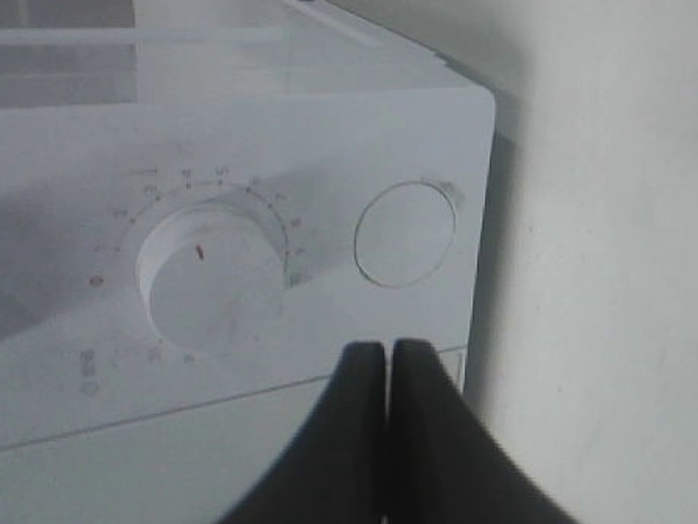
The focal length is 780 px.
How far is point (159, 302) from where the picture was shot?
203mm

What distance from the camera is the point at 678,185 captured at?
196mm

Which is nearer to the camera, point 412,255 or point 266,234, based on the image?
point 266,234

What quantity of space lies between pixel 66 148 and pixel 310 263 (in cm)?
7.7

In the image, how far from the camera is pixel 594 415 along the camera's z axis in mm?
241

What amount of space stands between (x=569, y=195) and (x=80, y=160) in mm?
142

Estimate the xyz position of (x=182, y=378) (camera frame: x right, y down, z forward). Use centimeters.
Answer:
(-4.9, 3.4, 23.5)

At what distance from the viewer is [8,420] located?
21.9 centimetres

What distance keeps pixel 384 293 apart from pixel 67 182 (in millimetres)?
102

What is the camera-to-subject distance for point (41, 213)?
0.649 feet

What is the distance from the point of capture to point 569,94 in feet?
0.757

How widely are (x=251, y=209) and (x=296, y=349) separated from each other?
0.051 m

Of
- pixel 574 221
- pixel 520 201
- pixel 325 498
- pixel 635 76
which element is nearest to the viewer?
pixel 325 498

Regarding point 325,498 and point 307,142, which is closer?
point 325,498

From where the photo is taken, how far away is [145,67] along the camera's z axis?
226mm

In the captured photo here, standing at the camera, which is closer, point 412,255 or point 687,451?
point 687,451

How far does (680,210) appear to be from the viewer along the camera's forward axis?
0.197 meters

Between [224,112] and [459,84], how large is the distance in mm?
75

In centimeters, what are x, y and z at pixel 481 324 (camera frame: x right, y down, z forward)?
(5.0, 2.4, 29.7)

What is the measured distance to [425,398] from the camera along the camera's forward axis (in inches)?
3.90

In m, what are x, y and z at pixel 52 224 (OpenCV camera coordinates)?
(-0.075, -0.010, 0.200)

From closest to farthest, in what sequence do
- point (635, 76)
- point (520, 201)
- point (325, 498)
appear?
point (325, 498), point (635, 76), point (520, 201)
